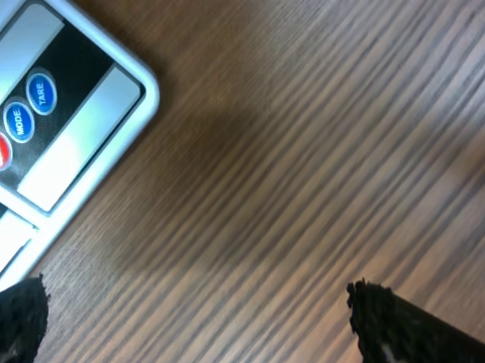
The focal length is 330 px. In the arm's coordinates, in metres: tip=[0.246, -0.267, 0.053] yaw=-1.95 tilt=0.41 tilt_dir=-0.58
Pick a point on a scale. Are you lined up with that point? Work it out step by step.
Scale: pixel (20, 96)
Where the gripper would land: (193, 244)
Gap right in the image: about -0.069 m
Gap up in the image: about 0.065 m
Image right, in the arm's axes = (cos(yaw), sin(yaw)) = (cos(-1.95), sin(-1.95)) = (-0.370, -0.929)
Image up, in the arm's axes = (-sin(yaw), cos(yaw)) = (0.929, -0.370)
Move = gap right * image right + gap up * image up = -0.069 * (-0.370, -0.929) + 0.065 * (0.929, -0.370) = (0.086, 0.040) m
New position = tip + move = (0.246, -0.267) + (0.086, 0.040) = (0.332, -0.227) m
Length of the move = sqrt(0.086^2 + 0.040^2) = 0.095 m
Lined up (within 0.02 m)? 0.095 >= 0.02, so no
